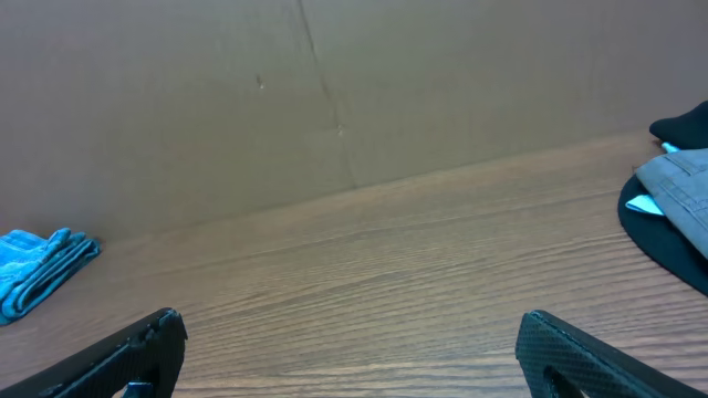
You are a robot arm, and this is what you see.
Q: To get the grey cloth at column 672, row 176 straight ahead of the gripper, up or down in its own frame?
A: down
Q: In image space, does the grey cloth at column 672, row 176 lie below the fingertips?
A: no
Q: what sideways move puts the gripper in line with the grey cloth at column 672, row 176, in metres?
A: right: 0.322 m
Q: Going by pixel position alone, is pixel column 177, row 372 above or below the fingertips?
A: below
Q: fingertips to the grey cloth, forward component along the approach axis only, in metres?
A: 0.265 m
